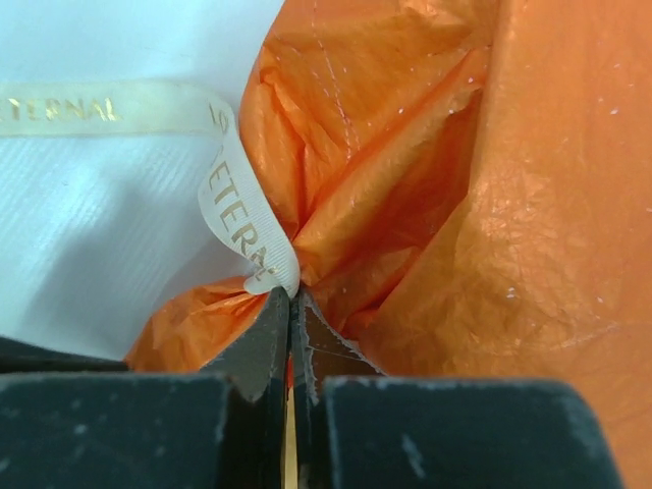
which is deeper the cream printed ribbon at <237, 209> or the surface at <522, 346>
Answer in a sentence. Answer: Of the cream printed ribbon at <237, 209> and the surface at <522, 346>, the camera is farther from the surface at <522, 346>.
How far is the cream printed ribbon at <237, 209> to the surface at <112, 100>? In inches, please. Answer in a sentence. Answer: Taking depth into account, the cream printed ribbon at <237, 209> and the surface at <112, 100> are 4.0 inches apart.
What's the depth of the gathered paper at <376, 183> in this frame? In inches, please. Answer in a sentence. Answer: From where the picture was taken, the gathered paper at <376, 183> is about 5.8 inches away.
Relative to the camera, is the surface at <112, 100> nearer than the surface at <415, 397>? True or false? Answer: False.
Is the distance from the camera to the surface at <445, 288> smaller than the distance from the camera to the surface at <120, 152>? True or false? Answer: True.
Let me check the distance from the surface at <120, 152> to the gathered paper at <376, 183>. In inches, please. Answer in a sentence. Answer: The distance separating the surface at <120, 152> and the gathered paper at <376, 183> is roughly 4.9 inches.
